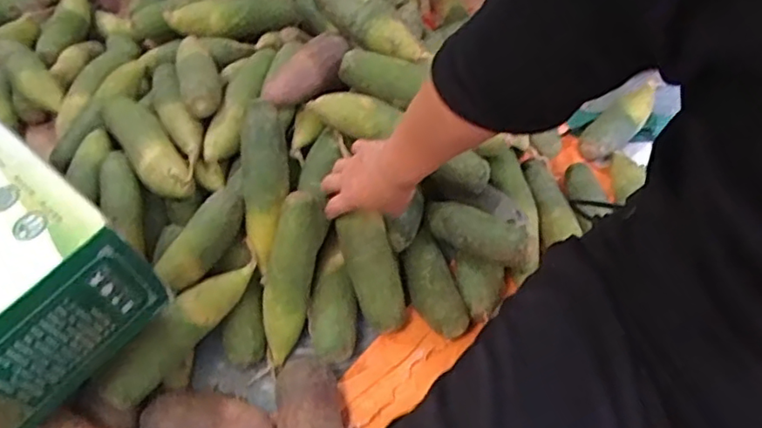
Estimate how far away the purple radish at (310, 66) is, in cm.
76.7
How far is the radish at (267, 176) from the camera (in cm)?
72.9
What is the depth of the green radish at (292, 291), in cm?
71.7
